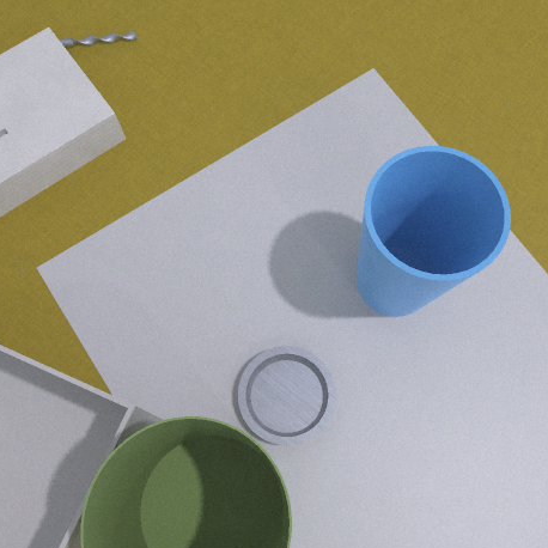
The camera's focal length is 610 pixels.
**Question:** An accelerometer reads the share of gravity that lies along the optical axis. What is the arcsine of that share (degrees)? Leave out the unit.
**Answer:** 72

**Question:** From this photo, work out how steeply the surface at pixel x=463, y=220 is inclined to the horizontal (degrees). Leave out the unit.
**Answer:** 84

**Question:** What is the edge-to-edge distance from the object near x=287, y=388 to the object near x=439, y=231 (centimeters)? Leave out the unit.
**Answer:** 4.7

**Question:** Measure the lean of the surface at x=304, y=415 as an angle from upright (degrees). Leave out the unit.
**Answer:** 90

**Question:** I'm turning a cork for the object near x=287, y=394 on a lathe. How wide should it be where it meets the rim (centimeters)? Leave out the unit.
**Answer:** 4.9

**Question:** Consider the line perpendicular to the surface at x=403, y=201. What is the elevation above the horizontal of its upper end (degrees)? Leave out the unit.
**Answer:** 6

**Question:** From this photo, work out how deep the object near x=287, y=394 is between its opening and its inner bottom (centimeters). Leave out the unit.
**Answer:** 0.7

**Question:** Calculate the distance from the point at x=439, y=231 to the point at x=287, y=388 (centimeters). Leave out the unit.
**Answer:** 12.9

